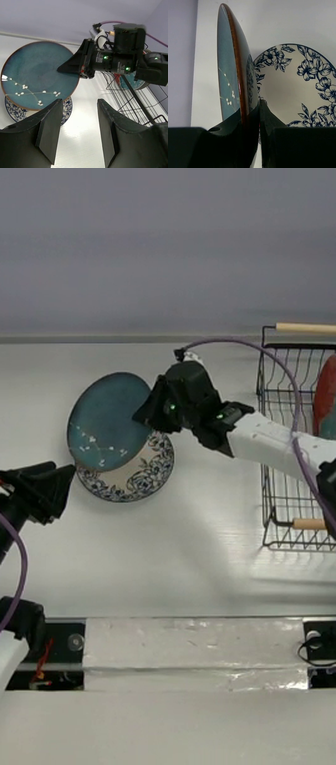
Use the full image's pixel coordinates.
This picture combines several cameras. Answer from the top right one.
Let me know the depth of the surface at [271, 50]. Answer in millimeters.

I'd say 265 mm.

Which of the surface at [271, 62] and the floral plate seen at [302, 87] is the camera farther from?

Probably the surface at [271, 62].

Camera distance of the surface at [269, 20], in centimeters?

I'd say 28.7 cm.

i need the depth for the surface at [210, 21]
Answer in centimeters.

Roughly 45.4 cm.

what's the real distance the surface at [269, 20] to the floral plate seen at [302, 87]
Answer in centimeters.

~15.5 cm

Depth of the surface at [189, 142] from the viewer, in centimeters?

Somewhere near 3.3 cm.

